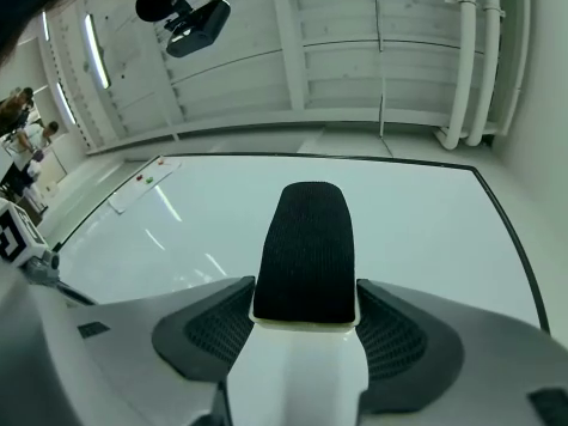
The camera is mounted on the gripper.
The felt is approximately 55 millimeters in width.
From the lens, the felt is about 106 millimeters away.
